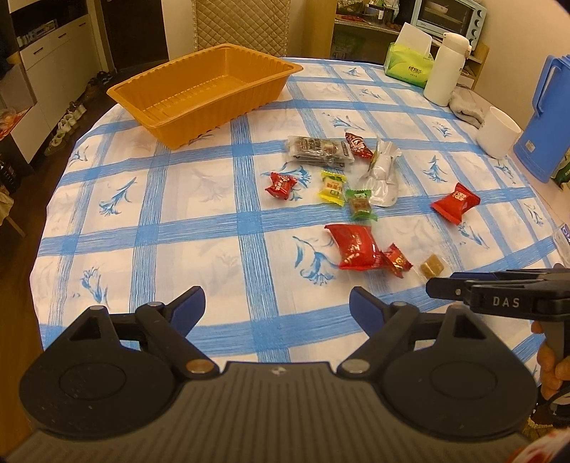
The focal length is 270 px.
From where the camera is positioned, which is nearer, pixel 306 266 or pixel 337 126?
pixel 306 266

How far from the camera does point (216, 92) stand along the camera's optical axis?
0.446 meters

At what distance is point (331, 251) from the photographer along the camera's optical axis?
0.859 ft

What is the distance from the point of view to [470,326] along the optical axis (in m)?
0.070

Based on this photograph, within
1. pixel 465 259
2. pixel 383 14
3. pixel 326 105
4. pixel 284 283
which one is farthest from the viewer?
pixel 383 14

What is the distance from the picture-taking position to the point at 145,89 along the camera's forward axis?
1.279ft

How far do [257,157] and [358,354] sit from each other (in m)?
0.304

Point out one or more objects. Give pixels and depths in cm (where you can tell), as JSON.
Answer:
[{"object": "green tissue box", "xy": [410, 68], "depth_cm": 51.7}, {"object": "blue jug", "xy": [549, 118]}, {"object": "white cup", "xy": [497, 132], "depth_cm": 35.4}, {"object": "white flask", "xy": [444, 71], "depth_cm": 43.3}, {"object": "orange tray", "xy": [207, 96]}]

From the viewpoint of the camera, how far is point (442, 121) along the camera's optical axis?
0.450 meters

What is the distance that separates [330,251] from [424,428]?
0.229 m

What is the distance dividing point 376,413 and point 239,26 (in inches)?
50.60

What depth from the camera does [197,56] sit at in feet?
1.405

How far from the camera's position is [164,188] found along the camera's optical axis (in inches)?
11.86

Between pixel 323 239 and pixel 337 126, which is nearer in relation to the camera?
pixel 323 239

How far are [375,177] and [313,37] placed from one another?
1.105m

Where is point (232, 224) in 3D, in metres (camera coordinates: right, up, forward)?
(-0.048, 0.001, 0.276)

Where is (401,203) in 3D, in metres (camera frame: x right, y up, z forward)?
(0.154, 0.027, 0.306)

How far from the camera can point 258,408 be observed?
0.152ft
